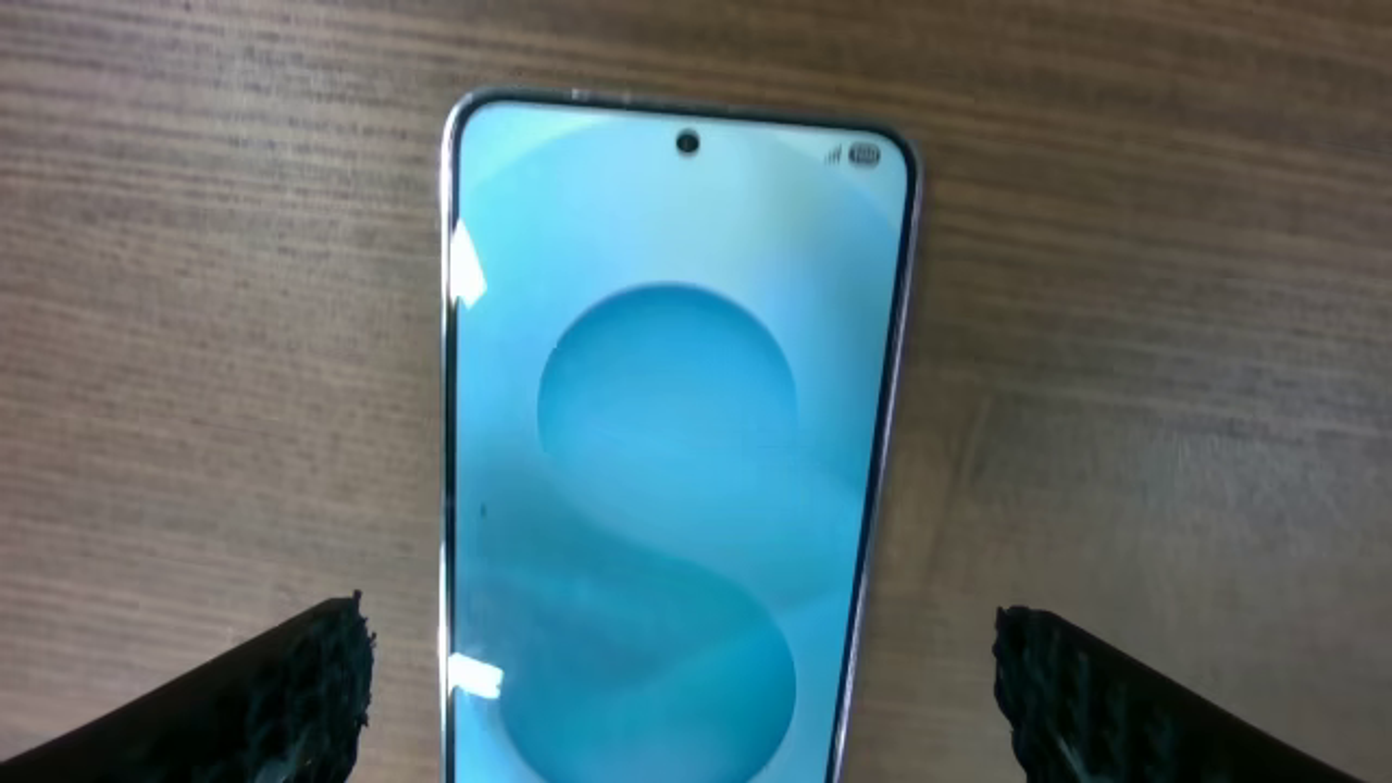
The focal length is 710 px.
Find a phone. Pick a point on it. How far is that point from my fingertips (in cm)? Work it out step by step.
Where the fingertips would meet: at (690, 643), depth ≈ 9.5 cm
Phone: at (679, 238), depth ≈ 10.8 cm
Ahead = object depth − fingertip depth = 10.8 − 9.5 = 1.3 cm
Right of the fingertips ≈ -0.2 cm
Down from the fingertips ≈ -5.7 cm
Distance = √(ahead² + right² + down²) = √(1.3² + (-0.2)² + (-5.7)²) = 5.8 cm
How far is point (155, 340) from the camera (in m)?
0.113
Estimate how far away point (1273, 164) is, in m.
0.115
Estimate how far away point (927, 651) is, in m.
0.131
